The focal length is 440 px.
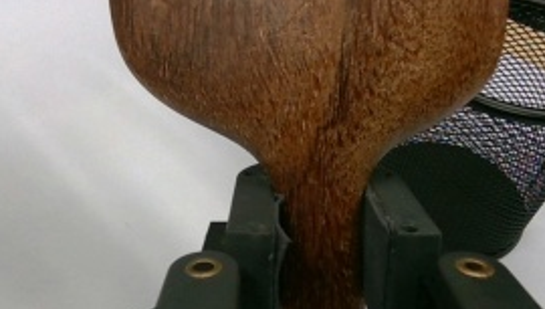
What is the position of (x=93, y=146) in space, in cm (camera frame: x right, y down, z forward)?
(-10.8, -0.5, 26.7)

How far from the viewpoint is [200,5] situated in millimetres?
76

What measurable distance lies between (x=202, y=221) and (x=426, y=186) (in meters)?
0.113

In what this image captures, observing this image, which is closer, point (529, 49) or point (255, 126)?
point (255, 126)

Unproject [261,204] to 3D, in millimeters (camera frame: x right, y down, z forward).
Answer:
(-2, 9, 80)

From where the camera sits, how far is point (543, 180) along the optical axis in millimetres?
175

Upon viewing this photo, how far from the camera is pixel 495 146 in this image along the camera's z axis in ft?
0.514

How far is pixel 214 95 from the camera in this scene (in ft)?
0.268

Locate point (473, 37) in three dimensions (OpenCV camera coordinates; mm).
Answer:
(37, -21, 81)

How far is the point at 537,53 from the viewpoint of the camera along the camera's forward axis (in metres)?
0.199

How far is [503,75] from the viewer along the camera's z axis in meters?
0.213

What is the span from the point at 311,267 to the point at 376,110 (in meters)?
0.032

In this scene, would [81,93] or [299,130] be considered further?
[81,93]

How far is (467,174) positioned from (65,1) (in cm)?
36.8

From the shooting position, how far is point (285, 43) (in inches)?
3.06

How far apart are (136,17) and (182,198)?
0.171m

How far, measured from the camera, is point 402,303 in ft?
0.236

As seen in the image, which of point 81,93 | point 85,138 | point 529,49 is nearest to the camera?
point 529,49

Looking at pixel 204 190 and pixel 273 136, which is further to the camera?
pixel 204 190

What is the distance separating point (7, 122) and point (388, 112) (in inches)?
10.93

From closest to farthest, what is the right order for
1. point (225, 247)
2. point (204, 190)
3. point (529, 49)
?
1. point (225, 247)
2. point (529, 49)
3. point (204, 190)

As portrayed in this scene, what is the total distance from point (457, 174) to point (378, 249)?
0.114m

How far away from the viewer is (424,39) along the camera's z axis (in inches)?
3.07
